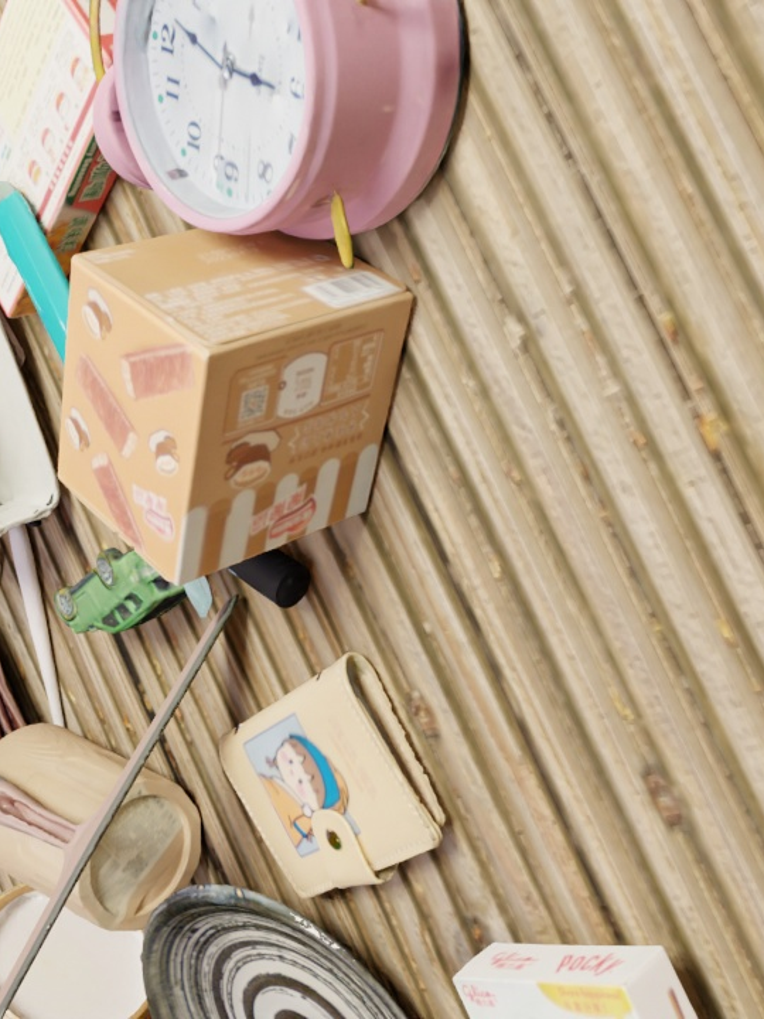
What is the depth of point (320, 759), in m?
0.537
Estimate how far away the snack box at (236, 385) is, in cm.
46.4
